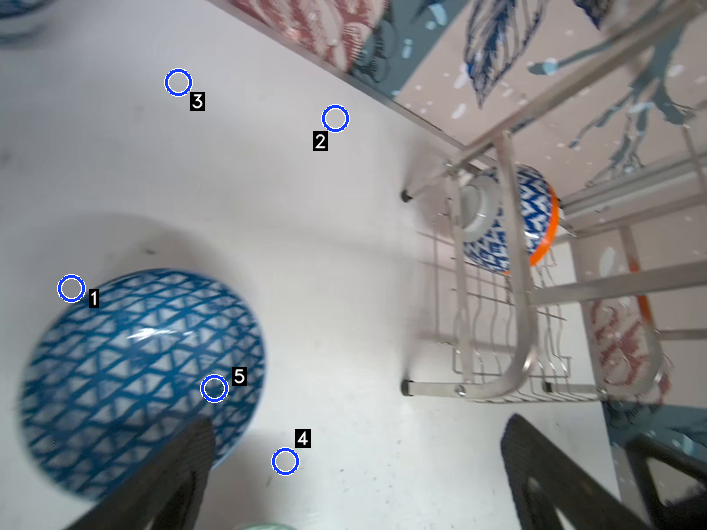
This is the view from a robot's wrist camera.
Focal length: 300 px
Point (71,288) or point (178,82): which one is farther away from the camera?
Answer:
Point (178,82) is the more distant one.
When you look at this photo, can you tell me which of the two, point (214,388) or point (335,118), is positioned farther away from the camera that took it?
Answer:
Point (335,118) is deeper.
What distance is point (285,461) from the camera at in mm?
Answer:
Somewhere near 252 mm.
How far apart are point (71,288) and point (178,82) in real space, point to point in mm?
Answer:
Close to 186 mm.
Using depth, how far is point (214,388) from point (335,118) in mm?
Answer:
306 mm
